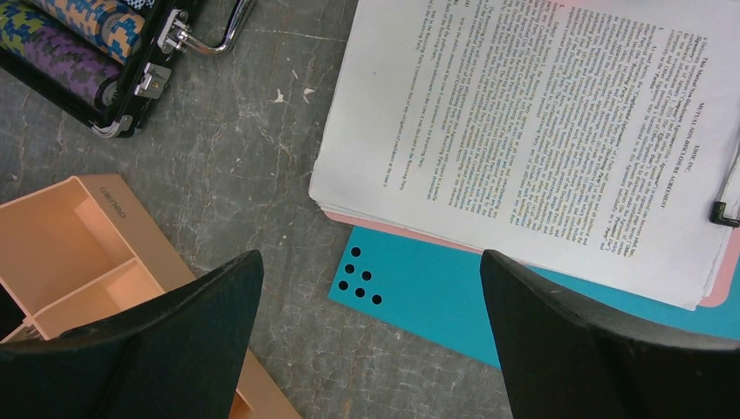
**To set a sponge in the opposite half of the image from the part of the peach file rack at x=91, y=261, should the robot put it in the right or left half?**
right

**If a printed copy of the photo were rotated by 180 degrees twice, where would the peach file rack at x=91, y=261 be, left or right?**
left

